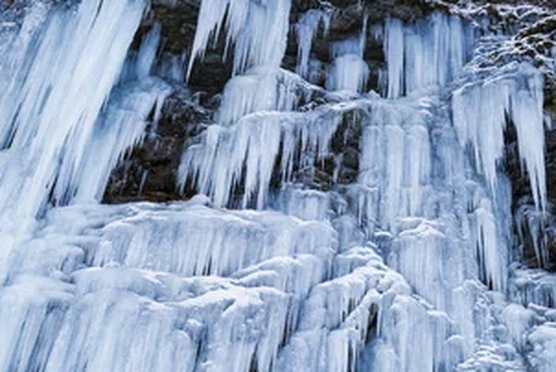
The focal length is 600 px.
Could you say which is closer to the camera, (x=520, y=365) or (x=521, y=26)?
(x=520, y=365)

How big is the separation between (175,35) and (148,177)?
262 centimetres

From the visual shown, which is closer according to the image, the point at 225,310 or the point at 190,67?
the point at 225,310

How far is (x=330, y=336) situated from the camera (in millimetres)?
7179

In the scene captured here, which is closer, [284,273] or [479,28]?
[284,273]

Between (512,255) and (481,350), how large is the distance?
1.82 metres

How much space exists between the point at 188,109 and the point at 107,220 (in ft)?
8.40

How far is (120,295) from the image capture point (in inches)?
285

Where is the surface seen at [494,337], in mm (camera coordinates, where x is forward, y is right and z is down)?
(7870, 2899, 2036)

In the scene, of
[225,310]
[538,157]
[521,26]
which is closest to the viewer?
[225,310]

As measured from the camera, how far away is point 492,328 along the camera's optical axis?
313 inches

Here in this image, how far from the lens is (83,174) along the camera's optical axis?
8.99m

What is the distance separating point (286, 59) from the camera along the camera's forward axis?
1073 cm

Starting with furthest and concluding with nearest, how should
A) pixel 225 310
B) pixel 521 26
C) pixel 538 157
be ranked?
pixel 521 26, pixel 538 157, pixel 225 310

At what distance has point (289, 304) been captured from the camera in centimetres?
754

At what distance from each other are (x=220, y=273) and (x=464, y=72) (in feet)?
18.2

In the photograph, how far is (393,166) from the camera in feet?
30.5

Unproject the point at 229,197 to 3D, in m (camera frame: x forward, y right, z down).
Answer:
(8.99, -0.72, 0.18)

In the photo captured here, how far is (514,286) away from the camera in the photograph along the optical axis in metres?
8.46

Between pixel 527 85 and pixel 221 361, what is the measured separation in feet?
21.0

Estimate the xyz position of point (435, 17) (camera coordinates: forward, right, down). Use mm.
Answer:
(10817, 2840, -3022)

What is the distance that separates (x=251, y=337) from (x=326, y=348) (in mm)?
912

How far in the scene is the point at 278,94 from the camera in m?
9.77
